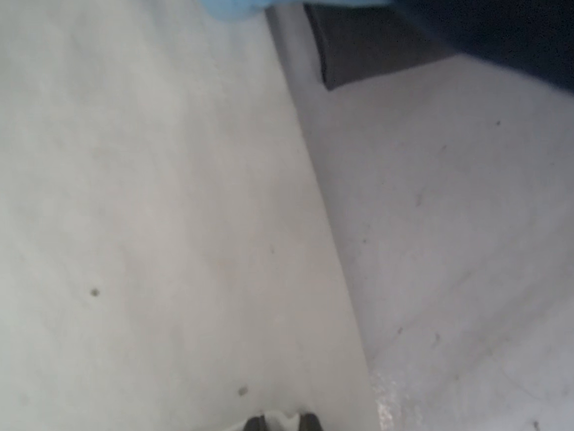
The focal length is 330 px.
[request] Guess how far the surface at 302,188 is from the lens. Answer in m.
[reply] 0.090 m
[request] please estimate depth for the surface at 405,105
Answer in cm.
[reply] 9.4 cm
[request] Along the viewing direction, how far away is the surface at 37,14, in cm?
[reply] 8.2 cm
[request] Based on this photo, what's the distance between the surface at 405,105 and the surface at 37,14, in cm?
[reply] 9.5 cm
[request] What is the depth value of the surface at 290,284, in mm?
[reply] 90 mm
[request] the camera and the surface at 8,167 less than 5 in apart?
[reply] yes
